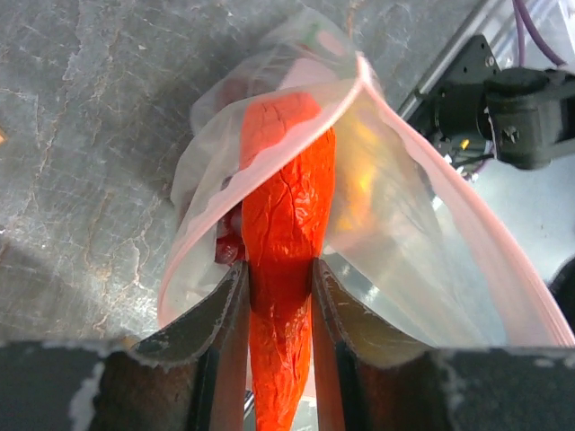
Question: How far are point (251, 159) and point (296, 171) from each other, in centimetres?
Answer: 1.6 centimetres

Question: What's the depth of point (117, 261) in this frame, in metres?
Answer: 0.317 metres

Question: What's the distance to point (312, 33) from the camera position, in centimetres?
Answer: 34.0 centimetres

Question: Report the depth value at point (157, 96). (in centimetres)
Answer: 30.6 centimetres

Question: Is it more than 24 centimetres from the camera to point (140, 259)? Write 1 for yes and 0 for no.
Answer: 1

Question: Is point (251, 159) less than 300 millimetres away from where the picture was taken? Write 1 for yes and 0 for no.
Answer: 1

